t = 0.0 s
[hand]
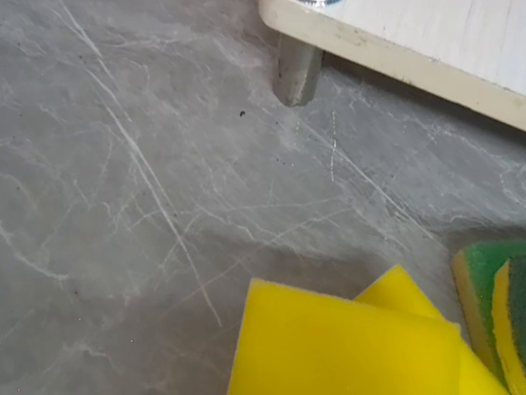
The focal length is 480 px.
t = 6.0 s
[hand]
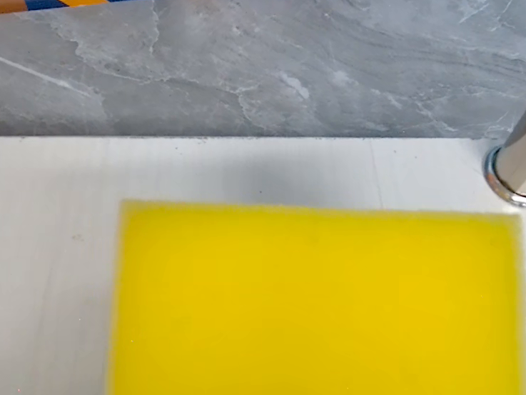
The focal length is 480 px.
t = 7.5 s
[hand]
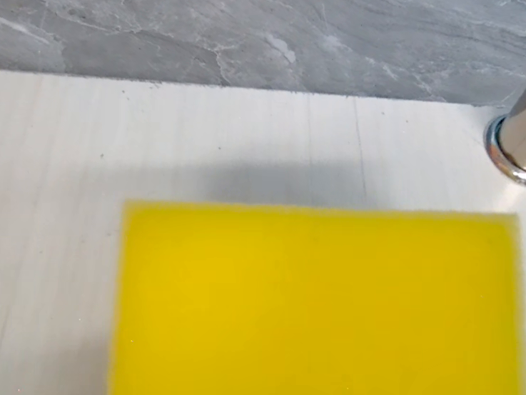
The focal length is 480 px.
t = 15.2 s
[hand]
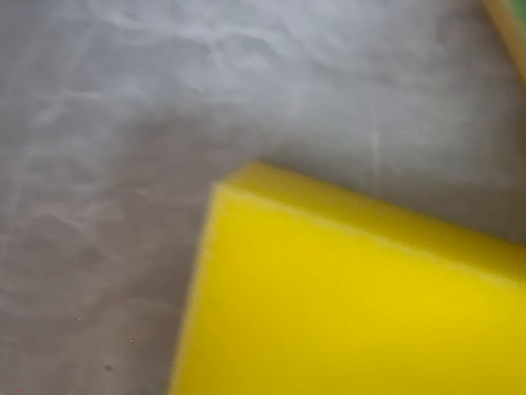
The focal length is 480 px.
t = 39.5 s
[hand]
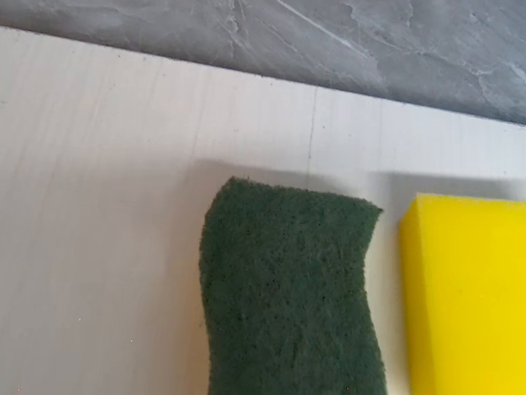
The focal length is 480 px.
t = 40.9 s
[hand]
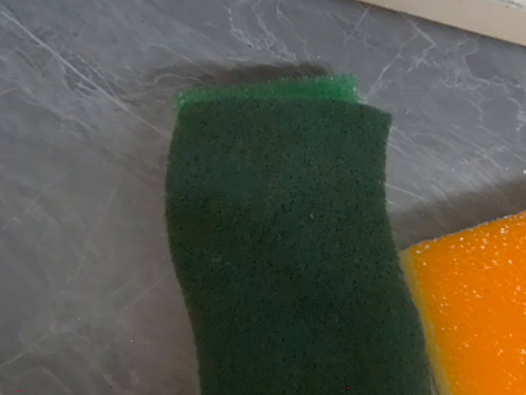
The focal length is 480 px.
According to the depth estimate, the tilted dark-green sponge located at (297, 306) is 5 in from the camera.
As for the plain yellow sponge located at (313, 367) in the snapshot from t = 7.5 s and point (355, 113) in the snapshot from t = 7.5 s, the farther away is point (355, 113) in the snapshot from t = 7.5 s.
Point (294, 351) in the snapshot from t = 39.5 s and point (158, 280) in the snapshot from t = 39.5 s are 3 in apart.
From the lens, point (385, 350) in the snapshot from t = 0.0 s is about 6 in away.
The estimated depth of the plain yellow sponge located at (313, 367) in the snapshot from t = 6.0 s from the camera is 3 in.
